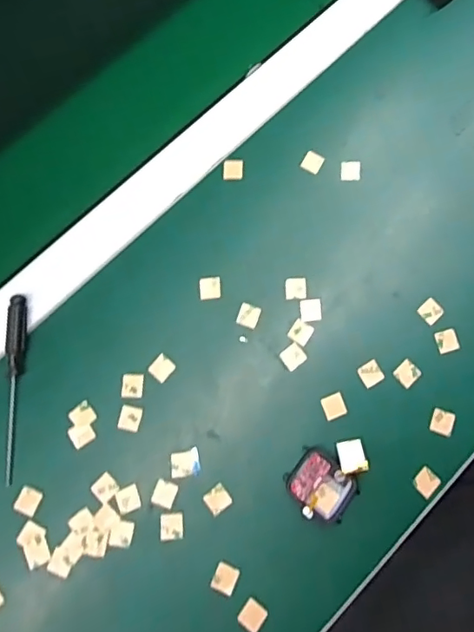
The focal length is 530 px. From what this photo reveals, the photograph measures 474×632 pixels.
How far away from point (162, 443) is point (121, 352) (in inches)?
2.90

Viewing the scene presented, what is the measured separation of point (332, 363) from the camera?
0.408 meters

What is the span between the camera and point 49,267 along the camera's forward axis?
1.668ft

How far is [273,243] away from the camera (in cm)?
41.7

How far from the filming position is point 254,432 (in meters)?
0.411

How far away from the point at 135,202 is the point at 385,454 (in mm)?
324

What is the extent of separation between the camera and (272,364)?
0.413 m

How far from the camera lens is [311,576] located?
1.292 ft

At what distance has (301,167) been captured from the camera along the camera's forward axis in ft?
1.372

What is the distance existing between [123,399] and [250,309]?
11.4 cm

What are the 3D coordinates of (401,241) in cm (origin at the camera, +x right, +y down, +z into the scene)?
(13.2, -6.0, 40.4)

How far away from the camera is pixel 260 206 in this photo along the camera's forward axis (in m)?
0.420

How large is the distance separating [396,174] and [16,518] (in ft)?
1.241

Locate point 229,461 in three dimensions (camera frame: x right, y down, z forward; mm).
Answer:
(-3, 101, 412)

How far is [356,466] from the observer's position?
1.292ft

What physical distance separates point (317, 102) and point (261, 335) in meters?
0.204

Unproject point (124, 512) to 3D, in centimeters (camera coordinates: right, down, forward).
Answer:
(-7.6, 13.3, 41.9)

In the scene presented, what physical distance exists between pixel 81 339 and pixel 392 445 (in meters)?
0.247
